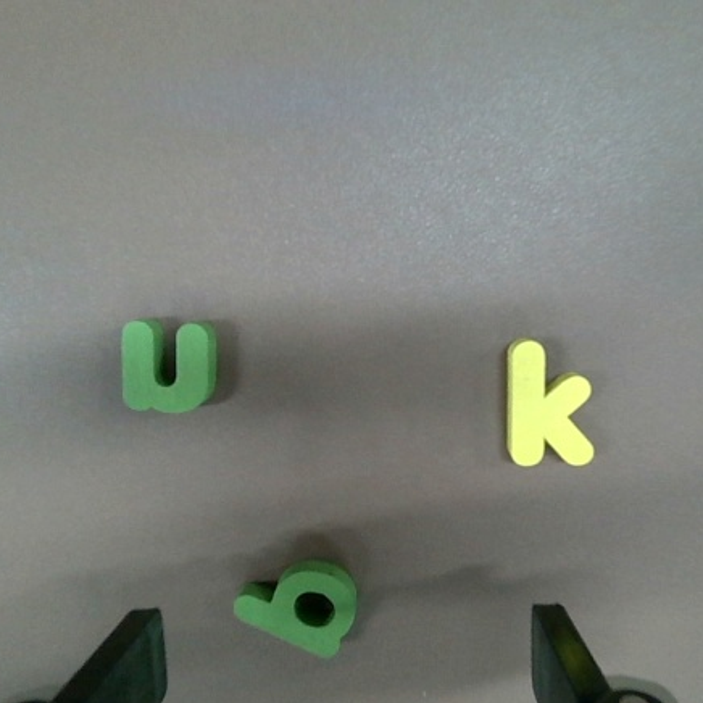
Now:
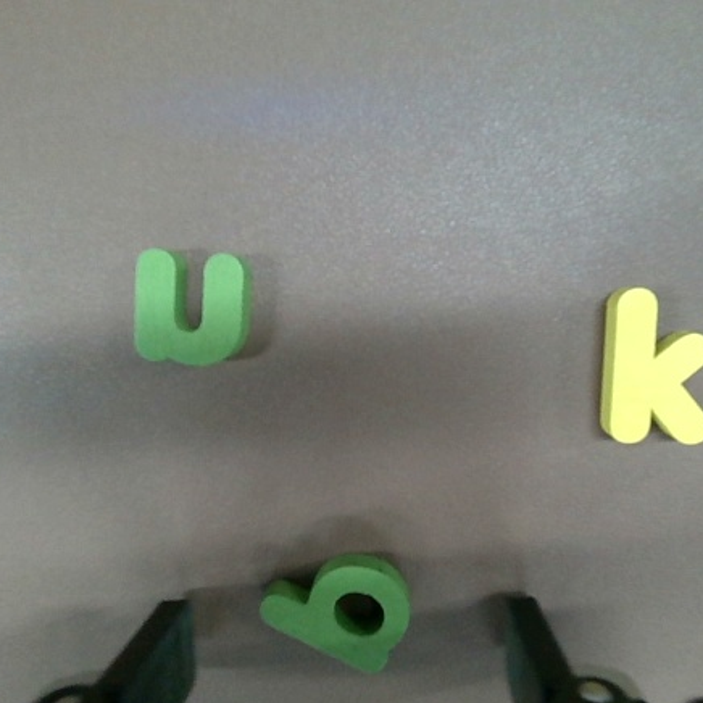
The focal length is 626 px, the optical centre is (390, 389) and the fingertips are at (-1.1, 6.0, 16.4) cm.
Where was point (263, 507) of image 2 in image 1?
[234, 524]
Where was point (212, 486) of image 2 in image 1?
[190, 507]
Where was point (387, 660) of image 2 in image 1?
[340, 645]
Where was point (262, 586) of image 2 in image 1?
[235, 587]
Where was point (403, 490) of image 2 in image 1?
[348, 507]
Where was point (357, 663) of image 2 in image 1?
[314, 649]
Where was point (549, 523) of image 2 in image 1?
[468, 529]
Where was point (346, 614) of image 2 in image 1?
[303, 610]
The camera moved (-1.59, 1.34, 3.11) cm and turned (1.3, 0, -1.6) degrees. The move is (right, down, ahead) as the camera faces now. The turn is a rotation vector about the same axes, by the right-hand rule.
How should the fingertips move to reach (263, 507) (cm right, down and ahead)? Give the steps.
Match in image 1: (234, 524)
Lens distortion: small
Corrected for the turn = (234, 524) rotated by (-1.3, 0, 1.6) degrees = (229, 534)
Disparity in x = 229 − 263 = -34 px
Pixels from centre = 229 − 390 = -161 px
Depth = (focal length × move right − pixels from centre × move ahead) ÷ disparity = (626 × (-1.59) − (-161) × 3.11) ÷ (-34) = (-995.34 − (-500.71)) ÷ (-34) = -494.63 ÷ (-34) = 14.5 cm
Right of the camera = (x − centre x) × depth ÷ focal length = (263 − 390) × 14.5 ÷ 626 = -2.9 cm
Down from the camera = (y − centre y) × depth ÷ focal length = (507 − 389) × 14.5 ÷ 626 = 2.7 cm
From the fingertips = (right, down, depth) − fingertips = (-2.9, 2.7, 14.5) − (-1.1, 6.0, 16.4) = (-1.8, -3.3, -1.9) cm
Would the fingertips close on that exact spot? no
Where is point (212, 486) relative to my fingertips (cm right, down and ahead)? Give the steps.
Match in image 1: (190, 507)
Lens distortion: small
Corrected for the turn = (190, 507) rotated by (-1.3, 0, 1.6) degrees = (186, 516)
Disparity in y = 516 − 486 = 30 px
Pixels from centre = 516 − 389 = 127 px
Depth = (focal length × move down − pixels from centre × move ahead) ÷ disparity = (626 × 1.34 − 127 × 3.11) ÷ 30 = (838.84 − 394.97) ÷ 30 = 443.87 ÷ 30 = 14.8 cm
Right of the camera = (x − centre x) × depth ÷ focal length = (212 − 390) × 14.8 ÷ 626 = -4.2 cm
Down from the camera = (y − centre y) × depth ÷ focal length = (486 − 389) × 14.8 ÷ 626 = 2.3 cm
From the fingertips = (right, down, depth) − fingertips = (-4.2, 2.3, 14.8) − (-1.1, 6.0, 16.4) = (-3.1, -3.7, -1.6) cm
Would the fingertips close on that exact spot? no
